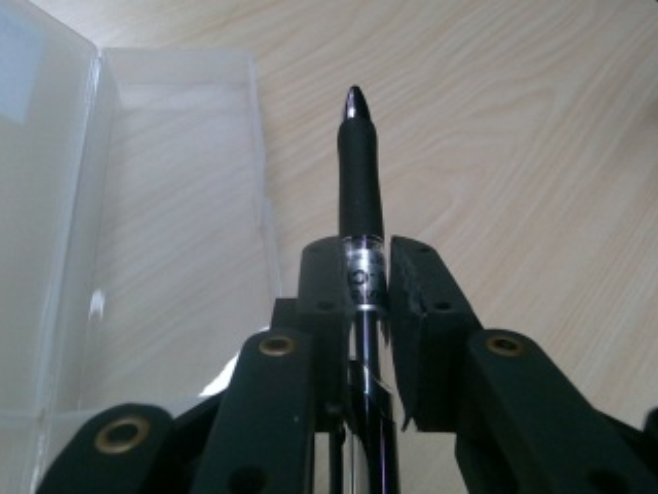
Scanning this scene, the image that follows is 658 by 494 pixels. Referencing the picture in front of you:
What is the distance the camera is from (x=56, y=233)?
162 millimetres

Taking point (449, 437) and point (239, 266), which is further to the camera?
point (239, 266)

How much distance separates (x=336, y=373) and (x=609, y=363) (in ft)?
0.516

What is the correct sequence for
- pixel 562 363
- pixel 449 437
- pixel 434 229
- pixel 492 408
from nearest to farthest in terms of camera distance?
pixel 492 408, pixel 449 437, pixel 562 363, pixel 434 229

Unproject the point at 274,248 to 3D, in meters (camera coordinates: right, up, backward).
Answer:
(-0.023, 0.000, -0.185)

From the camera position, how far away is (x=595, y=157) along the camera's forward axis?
0.821 ft

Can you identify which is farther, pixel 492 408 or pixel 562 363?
pixel 562 363

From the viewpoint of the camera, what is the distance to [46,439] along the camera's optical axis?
0.140 metres

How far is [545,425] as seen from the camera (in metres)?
0.055

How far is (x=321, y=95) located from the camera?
0.802 feet

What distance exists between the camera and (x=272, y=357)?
0.222ft

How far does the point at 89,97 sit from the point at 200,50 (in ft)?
0.190

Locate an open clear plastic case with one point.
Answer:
(42, 206)

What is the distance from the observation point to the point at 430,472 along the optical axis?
15.2 cm

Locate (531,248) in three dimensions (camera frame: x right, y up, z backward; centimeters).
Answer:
(9.5, 0.0, -20.9)

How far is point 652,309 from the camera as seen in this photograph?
20.1 centimetres

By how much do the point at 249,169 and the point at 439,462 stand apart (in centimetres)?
14.5

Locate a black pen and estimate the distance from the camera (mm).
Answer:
(360,175), 118 mm

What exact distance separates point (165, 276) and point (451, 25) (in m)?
0.252
